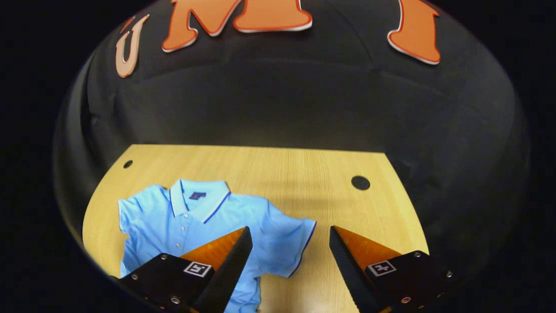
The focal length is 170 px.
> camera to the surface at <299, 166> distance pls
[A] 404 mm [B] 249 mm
A
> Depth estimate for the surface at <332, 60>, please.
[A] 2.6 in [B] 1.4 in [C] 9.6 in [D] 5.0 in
C
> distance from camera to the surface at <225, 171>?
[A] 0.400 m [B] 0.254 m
A
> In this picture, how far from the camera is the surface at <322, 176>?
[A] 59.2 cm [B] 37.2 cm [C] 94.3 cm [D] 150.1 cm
B
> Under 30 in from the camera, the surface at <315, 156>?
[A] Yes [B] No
A
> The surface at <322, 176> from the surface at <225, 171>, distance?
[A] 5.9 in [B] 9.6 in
B
